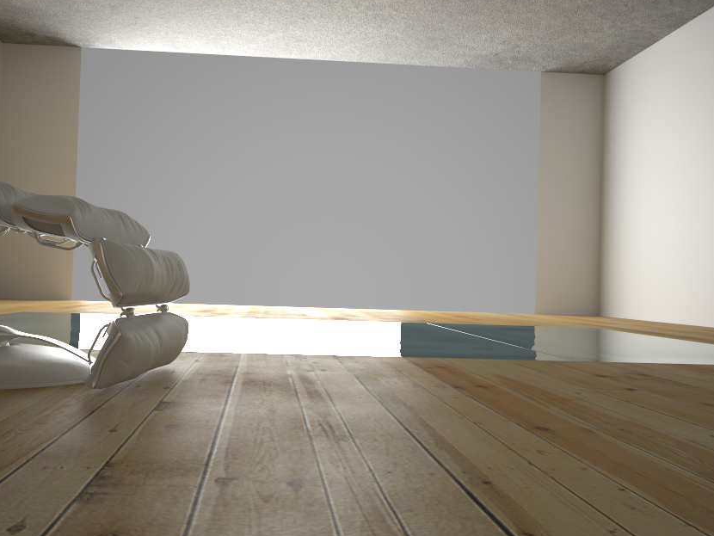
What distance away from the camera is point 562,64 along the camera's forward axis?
7.54m

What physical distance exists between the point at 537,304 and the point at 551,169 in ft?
4.47

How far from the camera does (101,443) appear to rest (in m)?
1.03

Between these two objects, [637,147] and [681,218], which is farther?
[637,147]

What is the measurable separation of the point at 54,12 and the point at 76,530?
6.56 meters

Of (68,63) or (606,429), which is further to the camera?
(68,63)

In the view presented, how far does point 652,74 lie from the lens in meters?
6.86

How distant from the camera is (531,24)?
642 cm

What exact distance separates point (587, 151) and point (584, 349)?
17.0 ft

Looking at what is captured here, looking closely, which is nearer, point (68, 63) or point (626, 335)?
point (626, 335)

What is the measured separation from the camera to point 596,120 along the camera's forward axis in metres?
7.84

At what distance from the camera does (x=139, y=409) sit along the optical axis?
131 centimetres

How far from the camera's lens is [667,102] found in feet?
21.6

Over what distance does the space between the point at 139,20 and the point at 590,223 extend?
474 cm

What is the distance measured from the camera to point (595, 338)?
3.87 meters

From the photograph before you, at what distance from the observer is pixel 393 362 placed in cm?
229

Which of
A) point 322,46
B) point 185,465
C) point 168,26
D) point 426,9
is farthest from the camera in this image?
point 322,46

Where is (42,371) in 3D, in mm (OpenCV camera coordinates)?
(-657, 216, 1568)

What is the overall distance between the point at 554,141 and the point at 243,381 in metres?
6.64

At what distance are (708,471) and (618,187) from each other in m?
6.85

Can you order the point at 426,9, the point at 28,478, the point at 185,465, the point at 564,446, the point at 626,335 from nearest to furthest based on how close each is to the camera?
the point at 28,478, the point at 185,465, the point at 564,446, the point at 626,335, the point at 426,9

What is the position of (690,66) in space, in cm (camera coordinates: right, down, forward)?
(268, -162, 625)

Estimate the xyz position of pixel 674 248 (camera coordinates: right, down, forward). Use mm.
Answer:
(2616, -163, 6389)
